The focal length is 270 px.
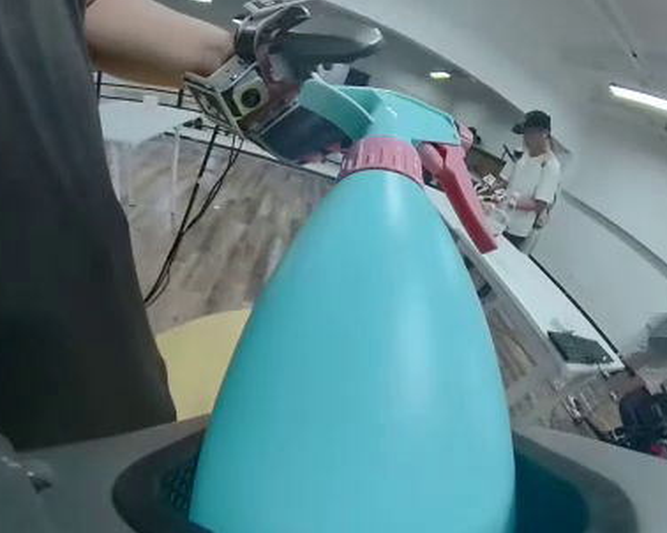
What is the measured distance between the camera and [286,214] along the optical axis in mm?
2799

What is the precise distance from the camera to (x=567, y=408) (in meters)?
1.61

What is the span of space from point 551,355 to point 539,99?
16.048ft

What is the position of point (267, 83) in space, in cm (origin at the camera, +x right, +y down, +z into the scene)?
(-6.7, -17.6, 23.2)

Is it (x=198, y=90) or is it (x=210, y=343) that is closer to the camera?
(x=198, y=90)

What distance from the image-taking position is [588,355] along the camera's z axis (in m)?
0.70

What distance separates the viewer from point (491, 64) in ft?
10.34

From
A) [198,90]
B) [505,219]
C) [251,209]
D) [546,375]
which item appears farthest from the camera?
[251,209]

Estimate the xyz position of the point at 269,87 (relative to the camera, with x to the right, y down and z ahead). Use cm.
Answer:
(-6.6, -17.5, 23.6)

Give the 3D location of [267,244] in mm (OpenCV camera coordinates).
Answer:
(-560, -188, 2255)

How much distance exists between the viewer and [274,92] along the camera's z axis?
0.789 ft

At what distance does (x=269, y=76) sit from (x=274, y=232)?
228.0 centimetres

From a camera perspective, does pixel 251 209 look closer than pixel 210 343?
No

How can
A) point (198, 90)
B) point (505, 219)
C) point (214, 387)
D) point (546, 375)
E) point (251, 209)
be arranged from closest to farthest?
1. point (198, 90)
2. point (214, 387)
3. point (546, 375)
4. point (505, 219)
5. point (251, 209)

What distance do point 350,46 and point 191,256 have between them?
78.28 inches

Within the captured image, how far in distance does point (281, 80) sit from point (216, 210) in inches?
97.55

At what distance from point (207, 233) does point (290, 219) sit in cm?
87.1

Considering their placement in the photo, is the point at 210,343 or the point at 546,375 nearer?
the point at 210,343

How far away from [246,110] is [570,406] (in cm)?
287.9

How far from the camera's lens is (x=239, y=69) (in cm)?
21.3

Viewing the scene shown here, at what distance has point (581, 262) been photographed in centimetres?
357.4

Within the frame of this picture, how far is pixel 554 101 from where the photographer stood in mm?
3303

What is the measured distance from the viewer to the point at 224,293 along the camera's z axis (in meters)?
1.68
